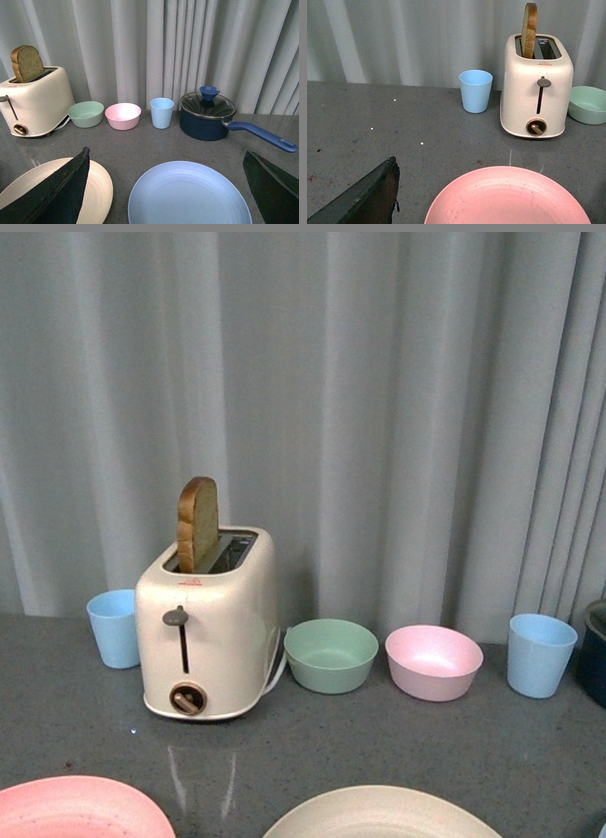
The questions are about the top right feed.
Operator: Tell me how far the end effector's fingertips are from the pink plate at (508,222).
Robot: That's about 33.6 cm.
